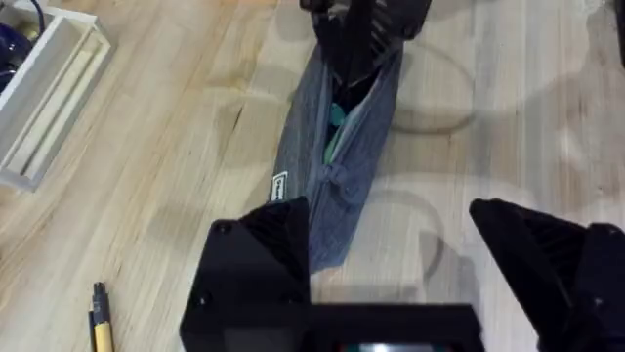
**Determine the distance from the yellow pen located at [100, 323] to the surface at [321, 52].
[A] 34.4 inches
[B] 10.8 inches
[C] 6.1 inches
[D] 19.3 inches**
B

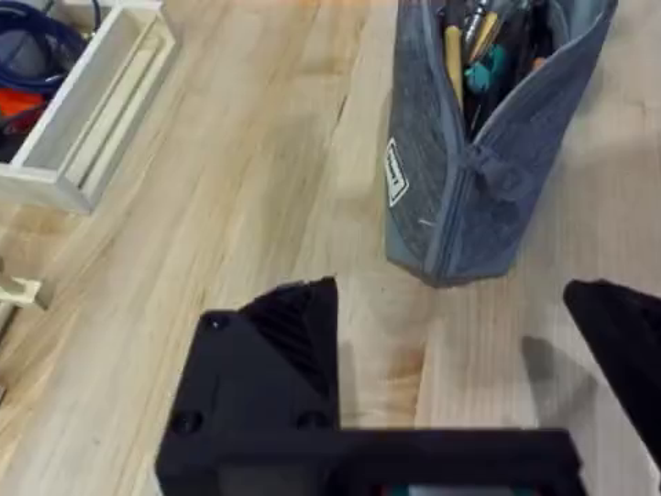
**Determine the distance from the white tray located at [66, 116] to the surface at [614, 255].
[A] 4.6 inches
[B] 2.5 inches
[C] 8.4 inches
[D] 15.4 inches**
D

